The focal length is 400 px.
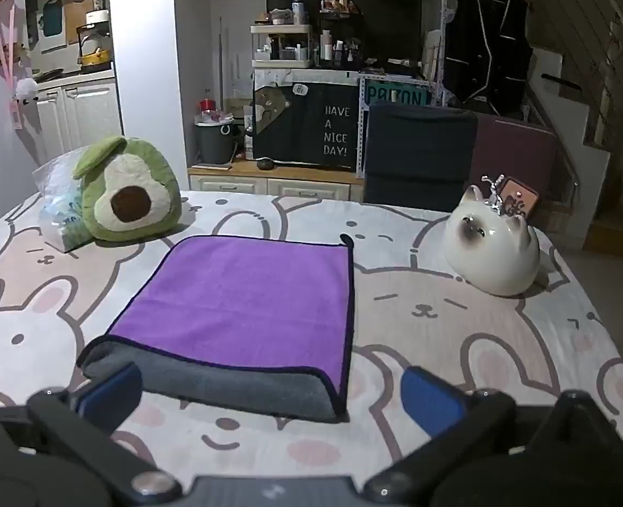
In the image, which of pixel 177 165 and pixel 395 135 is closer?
pixel 395 135

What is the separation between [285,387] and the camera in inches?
15.25

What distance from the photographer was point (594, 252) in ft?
7.434

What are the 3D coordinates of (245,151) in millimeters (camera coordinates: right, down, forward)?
(-425, -666, 2548)

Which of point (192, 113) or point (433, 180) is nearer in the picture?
point (433, 180)

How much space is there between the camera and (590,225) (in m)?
2.184

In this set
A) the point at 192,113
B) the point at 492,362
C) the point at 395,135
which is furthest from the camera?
the point at 192,113

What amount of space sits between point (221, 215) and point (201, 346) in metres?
0.350

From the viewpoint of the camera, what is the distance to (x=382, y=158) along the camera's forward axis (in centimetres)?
135.3

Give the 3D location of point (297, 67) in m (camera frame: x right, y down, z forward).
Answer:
(-0.061, -1.045, 2.100)

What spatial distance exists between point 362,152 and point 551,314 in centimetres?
183.9

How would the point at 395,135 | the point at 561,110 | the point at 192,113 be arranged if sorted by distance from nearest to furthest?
1. the point at 395,135
2. the point at 561,110
3. the point at 192,113

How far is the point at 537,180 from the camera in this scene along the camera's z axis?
189.3cm

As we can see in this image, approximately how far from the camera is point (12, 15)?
0.854 m

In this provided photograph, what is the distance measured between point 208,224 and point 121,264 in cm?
17.8

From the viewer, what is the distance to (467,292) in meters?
0.564

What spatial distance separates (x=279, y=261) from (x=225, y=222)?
0.557ft

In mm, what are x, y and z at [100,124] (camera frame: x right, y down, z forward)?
(-1368, -874, 2303)

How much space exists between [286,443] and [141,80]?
2.356m

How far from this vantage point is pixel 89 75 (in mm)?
2115

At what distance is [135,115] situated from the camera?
2231 mm

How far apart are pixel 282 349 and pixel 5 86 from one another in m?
1.245

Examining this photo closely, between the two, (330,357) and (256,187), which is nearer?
(330,357)
